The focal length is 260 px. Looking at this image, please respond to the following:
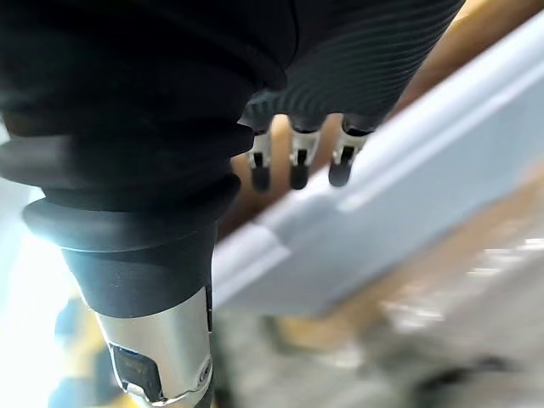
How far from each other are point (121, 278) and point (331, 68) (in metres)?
0.079

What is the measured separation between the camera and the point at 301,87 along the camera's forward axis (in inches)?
3.23

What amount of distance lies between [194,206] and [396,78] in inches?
2.72

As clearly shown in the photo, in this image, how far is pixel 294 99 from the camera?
0.290 ft

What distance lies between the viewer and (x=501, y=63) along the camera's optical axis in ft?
0.589

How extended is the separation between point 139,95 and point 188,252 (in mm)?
41

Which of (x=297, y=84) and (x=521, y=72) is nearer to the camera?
(x=297, y=84)

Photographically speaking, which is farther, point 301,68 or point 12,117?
point 301,68

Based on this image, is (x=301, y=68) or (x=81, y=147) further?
(x=301, y=68)

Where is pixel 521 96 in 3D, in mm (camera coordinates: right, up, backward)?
(198, 91, -196)

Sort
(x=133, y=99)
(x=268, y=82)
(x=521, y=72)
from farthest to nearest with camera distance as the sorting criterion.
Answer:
(x=521, y=72)
(x=268, y=82)
(x=133, y=99)

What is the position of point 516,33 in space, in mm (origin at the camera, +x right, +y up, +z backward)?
(179, 129, -177)

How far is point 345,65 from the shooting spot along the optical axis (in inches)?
2.72

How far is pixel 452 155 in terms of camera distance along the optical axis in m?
0.232

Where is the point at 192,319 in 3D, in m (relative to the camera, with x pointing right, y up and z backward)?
(-0.024, -0.034, -0.083)

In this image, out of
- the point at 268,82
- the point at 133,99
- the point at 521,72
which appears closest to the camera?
the point at 133,99

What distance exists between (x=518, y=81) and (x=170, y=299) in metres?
0.268

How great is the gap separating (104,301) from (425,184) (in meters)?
0.278

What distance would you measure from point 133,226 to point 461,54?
25.7 cm

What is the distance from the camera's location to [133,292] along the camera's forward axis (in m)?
0.069

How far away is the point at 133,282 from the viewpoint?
0.221ft

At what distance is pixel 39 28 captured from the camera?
3.2 centimetres

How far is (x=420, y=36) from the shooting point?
0.204 ft
